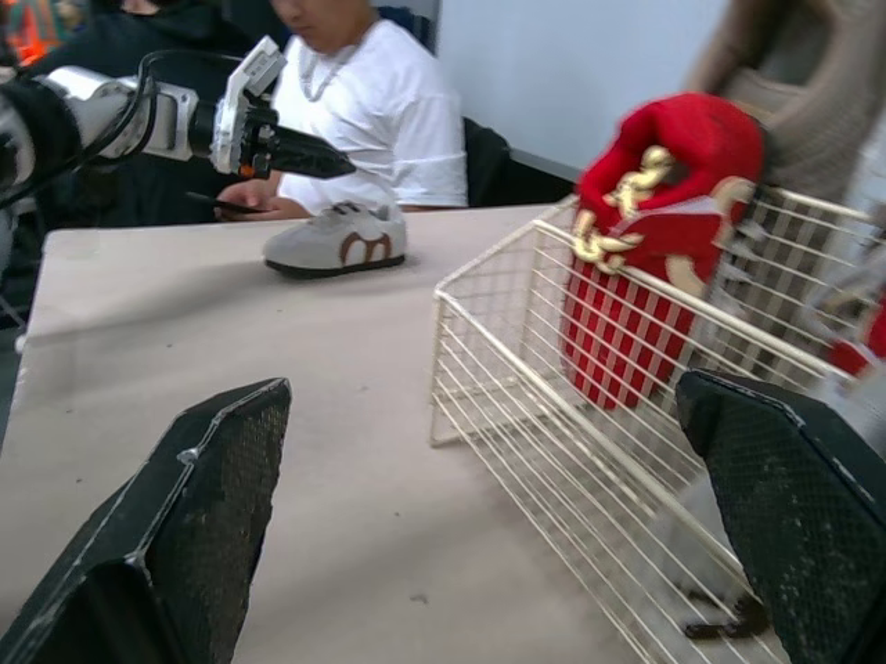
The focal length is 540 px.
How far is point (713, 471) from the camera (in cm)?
9.2
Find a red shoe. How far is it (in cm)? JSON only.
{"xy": [651, 248], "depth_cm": 23.8}
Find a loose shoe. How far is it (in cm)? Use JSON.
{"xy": [337, 237], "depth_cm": 54.9}
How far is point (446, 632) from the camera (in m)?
0.24
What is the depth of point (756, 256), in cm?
27.0
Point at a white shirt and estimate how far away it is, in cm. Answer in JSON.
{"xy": [367, 126], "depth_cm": 98.9}
